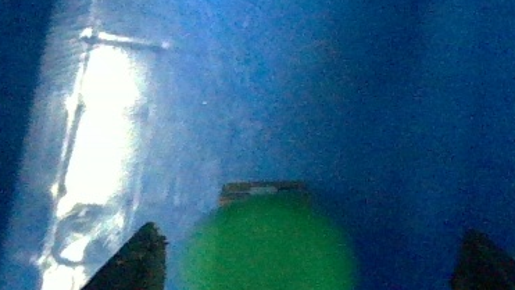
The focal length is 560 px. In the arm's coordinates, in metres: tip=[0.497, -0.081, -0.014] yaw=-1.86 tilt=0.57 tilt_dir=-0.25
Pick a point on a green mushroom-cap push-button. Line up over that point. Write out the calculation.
Green mushroom-cap push-button: pixel (268, 275)
Where the gripper would land: (301, 229)
Gap right in the picture ≈ -0.007 m
Gap up in the picture ≈ -0.009 m
Picture right, in the arm's axes = (cos(yaw), sin(yaw)) = (cos(-1.86), sin(-1.86)) = (-0.285, -0.958)
Picture up, in the arm's axes = (-sin(yaw), cos(yaw)) = (0.958, -0.285)
Move = gap right × picture right + gap up × picture up = -0.007 × (-0.285, -0.958) + (-0.009) × (0.958, -0.285) = (-0.007, 0.009) m
Target = tip + move = (0.497, -0.081) + (-0.007, 0.009) = (0.490, -0.072) m
Distance to move = √((-0.007)² + 0.009²) = 0.011 m
Already lined up (within 0.02 m)? 0.011 < 0.02, so yes
